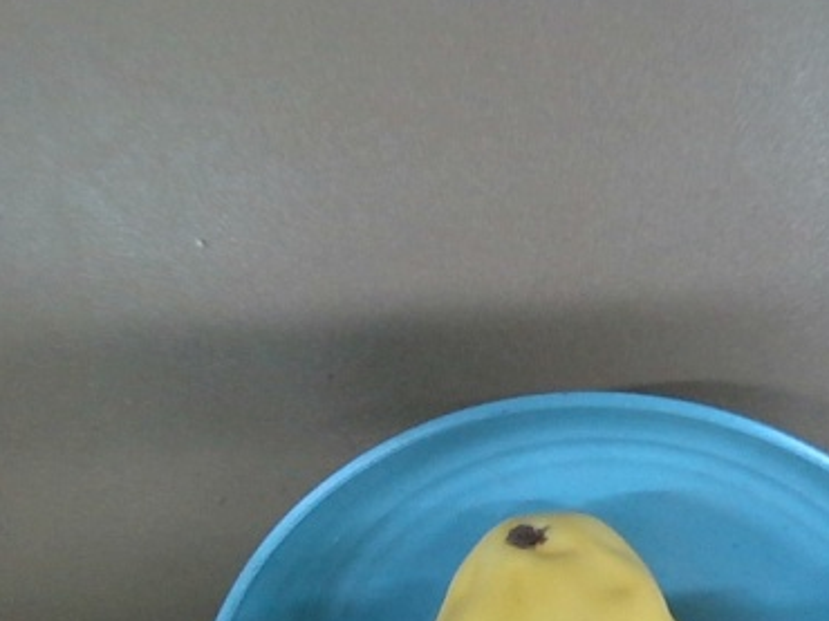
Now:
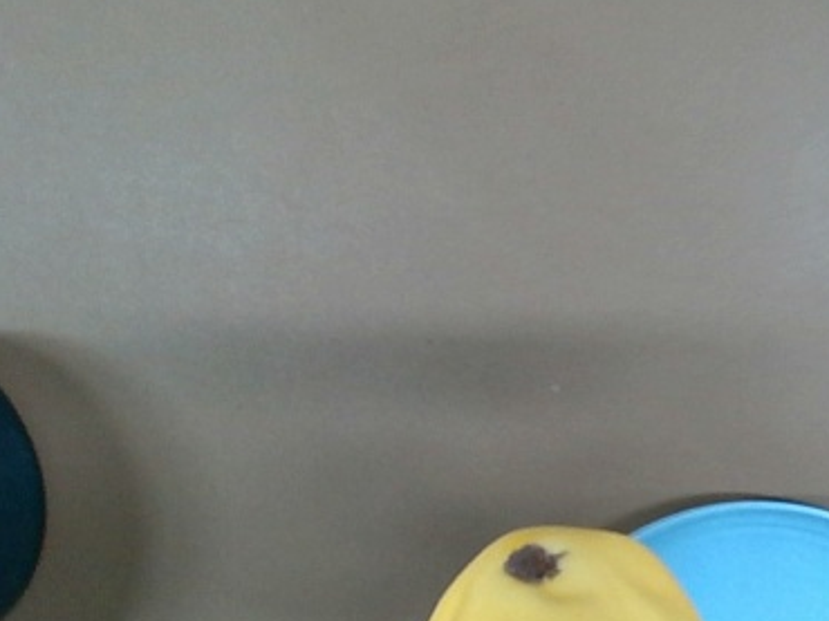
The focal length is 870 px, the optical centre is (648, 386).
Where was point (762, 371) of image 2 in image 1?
[550, 182]
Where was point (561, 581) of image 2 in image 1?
moved
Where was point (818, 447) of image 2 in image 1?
[669, 312]
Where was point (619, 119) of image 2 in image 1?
out of view
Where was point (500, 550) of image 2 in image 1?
moved
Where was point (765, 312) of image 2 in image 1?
[540, 72]
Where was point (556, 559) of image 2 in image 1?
moved
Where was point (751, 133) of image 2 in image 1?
out of view
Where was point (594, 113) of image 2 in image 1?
out of view
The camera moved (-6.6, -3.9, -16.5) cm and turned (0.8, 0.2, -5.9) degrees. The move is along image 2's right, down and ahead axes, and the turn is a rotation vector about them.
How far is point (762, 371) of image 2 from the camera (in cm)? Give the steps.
Match in image 1: (550, 182)
Lens distortion: small
Corrected for the turn = (550, 182) rotated by (-0.8, -0.2, 5.9) degrees = (568, 186)
Disparity in x = 568 - 762 = -194 px
Pixels from centre = 568 - 648 = -80 px
Depth = (focal length * move right - pixels from centre * move ahead) / disparity = (870 * (-6.6) - (-80) * (-16.5)) / (-194) = (-5742 - 1320) / (-194) = -7062 / (-194) = 36.4 cm
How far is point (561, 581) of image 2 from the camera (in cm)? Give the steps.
Match in image 1: it moved, so can't triangulate
Depth by eye ≈ 14.6 cm
